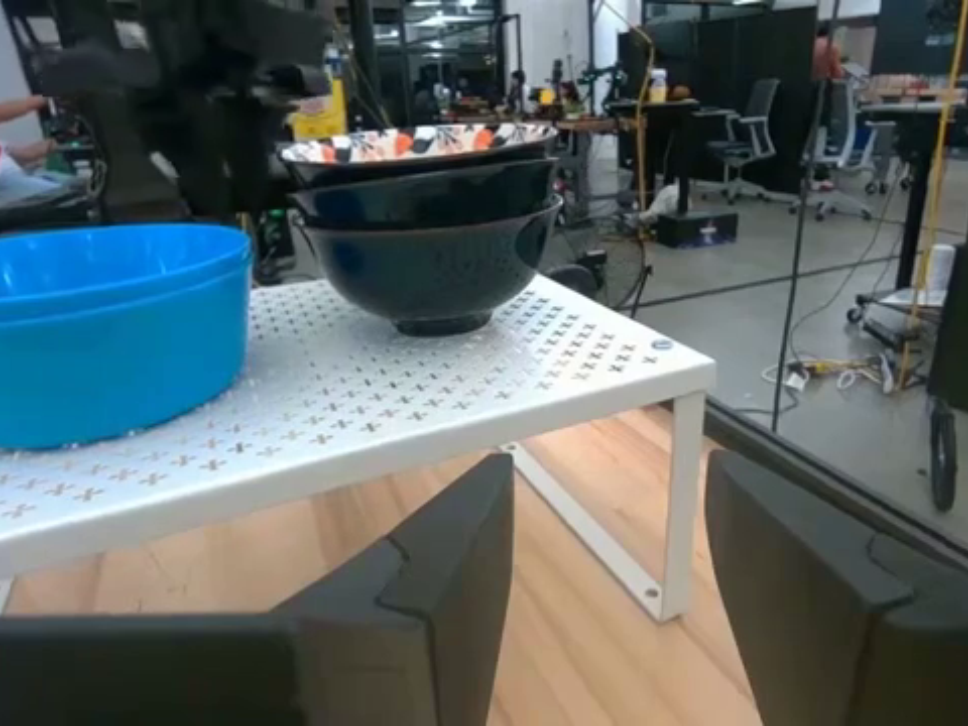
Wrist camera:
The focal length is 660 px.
jaw tip to the bright blue mini bowl @ 63,380 distance (cm) = 19.8
